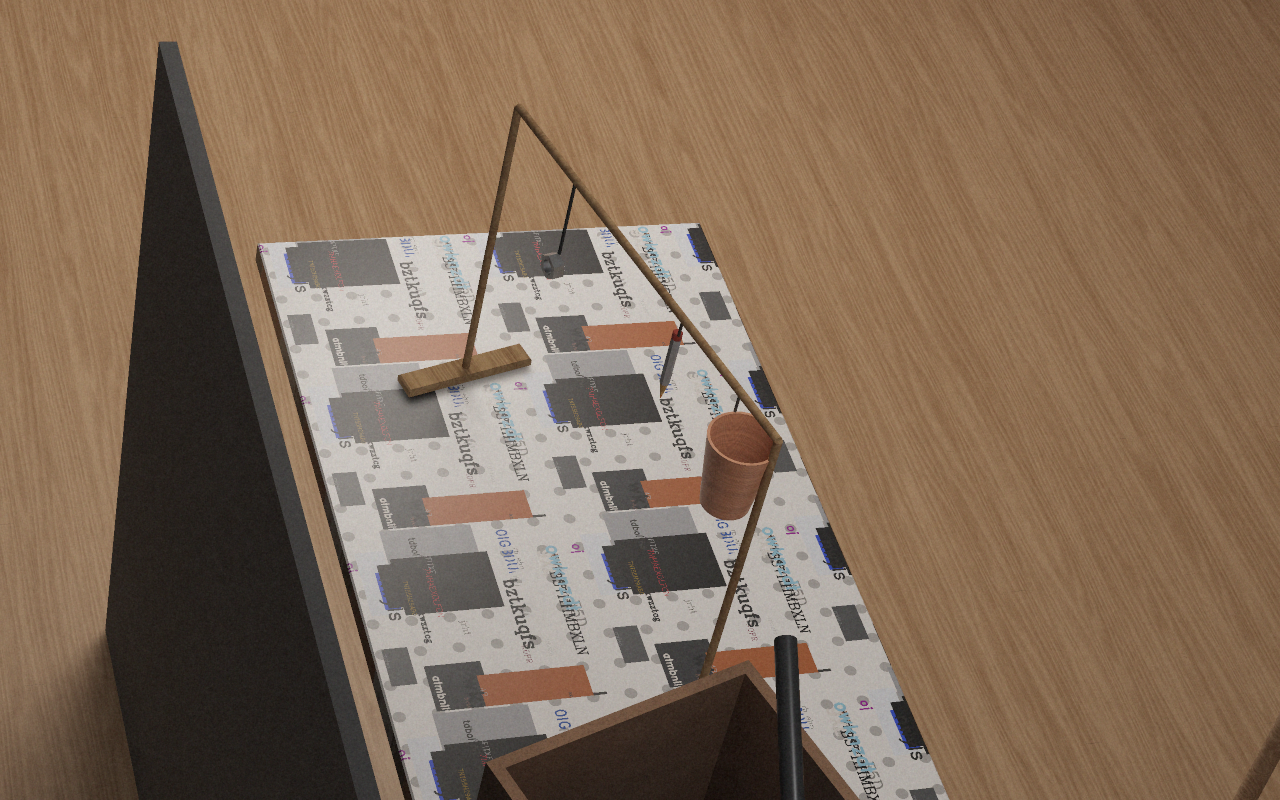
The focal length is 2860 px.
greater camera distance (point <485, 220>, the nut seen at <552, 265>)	point <485, 220>
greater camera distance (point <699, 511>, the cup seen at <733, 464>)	point <699, 511>
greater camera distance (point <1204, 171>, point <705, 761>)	point <1204, 171>
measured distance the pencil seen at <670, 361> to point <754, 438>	0.13 meters
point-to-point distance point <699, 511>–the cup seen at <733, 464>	0.47 meters
